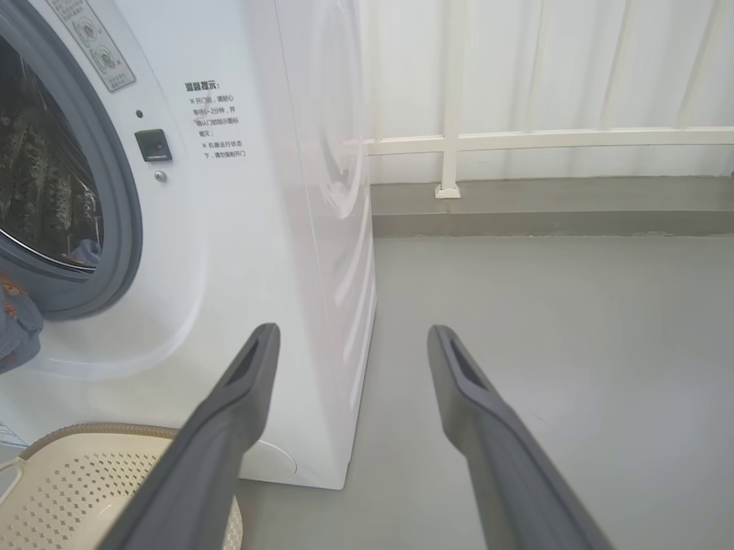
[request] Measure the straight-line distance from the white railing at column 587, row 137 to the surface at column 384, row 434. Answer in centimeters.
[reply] 101.6
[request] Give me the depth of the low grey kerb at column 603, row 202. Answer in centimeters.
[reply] 112.8
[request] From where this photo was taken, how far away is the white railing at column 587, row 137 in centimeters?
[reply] 111.4
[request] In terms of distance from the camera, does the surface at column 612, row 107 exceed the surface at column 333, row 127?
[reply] yes
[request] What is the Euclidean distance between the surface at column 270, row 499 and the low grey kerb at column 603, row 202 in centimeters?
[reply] 115.3
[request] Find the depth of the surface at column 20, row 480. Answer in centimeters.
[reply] 40.8
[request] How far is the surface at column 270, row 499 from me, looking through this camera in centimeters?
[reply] 49.7
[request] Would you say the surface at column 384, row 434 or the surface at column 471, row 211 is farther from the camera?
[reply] surface at column 471, row 211
